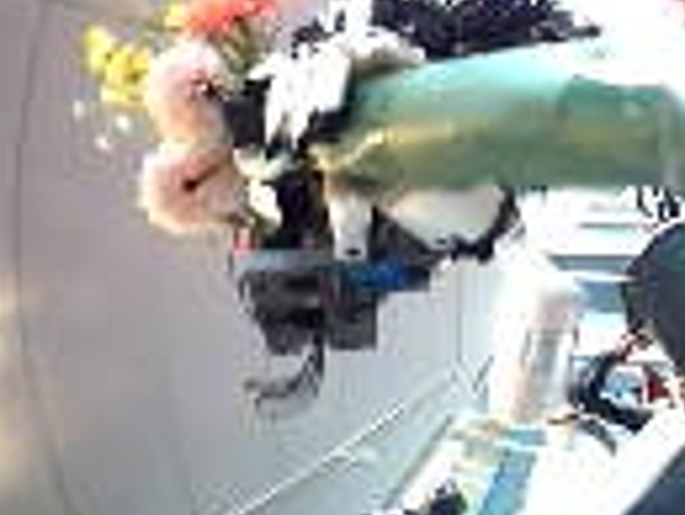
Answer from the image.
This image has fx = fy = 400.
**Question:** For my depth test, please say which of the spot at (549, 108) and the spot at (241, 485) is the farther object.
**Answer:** the spot at (241, 485)

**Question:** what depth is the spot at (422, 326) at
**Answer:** ~3.26 meters

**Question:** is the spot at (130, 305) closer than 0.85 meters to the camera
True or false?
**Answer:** false

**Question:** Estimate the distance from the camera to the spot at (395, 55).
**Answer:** ~0.14 meters

